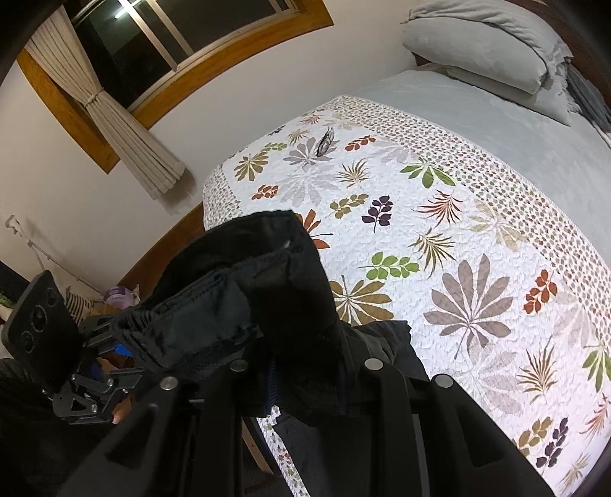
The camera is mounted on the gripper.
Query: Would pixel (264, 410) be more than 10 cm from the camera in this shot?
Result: No.
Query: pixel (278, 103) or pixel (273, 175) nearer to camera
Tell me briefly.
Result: Pixel (273, 175) is closer to the camera.
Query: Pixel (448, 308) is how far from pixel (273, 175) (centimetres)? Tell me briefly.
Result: I get 58.3 cm.
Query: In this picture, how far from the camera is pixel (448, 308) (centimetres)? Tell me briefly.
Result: It's about 34.0 cm away.
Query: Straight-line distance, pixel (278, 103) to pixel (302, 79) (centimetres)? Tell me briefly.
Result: About 22.5 cm, straight-line.
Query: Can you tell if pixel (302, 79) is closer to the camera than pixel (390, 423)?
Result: No.
